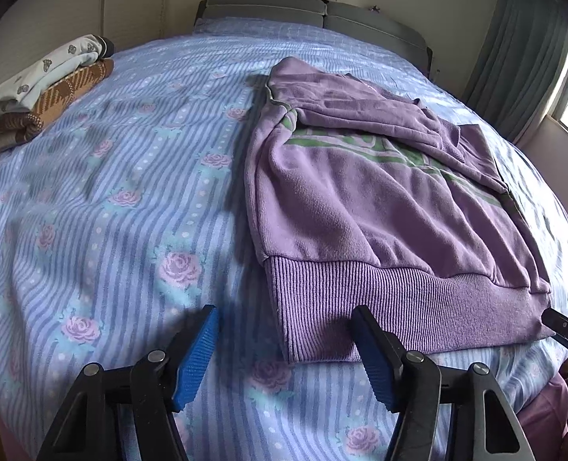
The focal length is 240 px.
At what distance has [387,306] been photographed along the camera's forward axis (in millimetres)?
119

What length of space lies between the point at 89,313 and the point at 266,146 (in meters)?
0.15

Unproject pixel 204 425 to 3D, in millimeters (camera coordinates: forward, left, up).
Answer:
(75, 34, -83)

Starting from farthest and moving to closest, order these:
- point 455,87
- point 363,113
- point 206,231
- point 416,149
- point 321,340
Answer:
point 455,87, point 416,149, point 363,113, point 206,231, point 321,340

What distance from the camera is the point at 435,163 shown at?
0.763 feet

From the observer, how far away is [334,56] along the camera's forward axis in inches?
21.40

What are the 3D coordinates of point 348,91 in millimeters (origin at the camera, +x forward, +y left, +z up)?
(258, -79, 173)

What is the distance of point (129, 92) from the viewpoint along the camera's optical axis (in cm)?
23.6

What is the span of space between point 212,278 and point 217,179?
6.9cm

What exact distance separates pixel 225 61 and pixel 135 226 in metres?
0.35

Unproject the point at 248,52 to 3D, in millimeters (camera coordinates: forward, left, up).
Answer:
(400, 73, 370)

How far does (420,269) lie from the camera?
0.14 meters

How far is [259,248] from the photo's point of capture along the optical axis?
121mm

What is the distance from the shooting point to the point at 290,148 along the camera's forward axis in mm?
185

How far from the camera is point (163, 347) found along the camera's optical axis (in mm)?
93

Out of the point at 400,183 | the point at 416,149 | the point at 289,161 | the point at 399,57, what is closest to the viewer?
the point at 289,161

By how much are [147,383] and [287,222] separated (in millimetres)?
103

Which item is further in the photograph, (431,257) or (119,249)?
(431,257)

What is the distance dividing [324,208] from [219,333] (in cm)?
8.7

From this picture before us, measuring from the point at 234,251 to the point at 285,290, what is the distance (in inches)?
1.37

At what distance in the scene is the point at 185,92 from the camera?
0.798ft

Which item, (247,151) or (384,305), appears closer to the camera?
(384,305)
